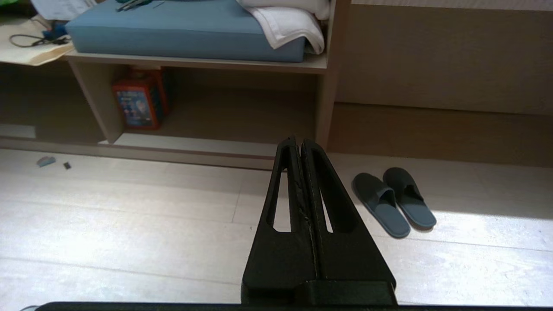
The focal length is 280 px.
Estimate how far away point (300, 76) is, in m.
1.32
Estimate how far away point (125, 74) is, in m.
1.08
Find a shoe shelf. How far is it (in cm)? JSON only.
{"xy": [241, 147], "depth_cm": 107.1}
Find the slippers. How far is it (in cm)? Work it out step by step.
Pixel: (392, 201)
Edges: (358, 174), (408, 233)
Size in the image = √((408 - 358)² + (233 - 174)²) = 77 px
True size ≈ 26.1 cm
Distance = focal length × true size / size in the image = 280 × 26.1 / 77 = 94.9 cm
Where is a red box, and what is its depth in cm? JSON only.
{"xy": [138, 104], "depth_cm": 106.6}
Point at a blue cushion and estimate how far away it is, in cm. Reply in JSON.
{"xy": [185, 30], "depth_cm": 79.1}
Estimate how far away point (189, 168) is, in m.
1.08
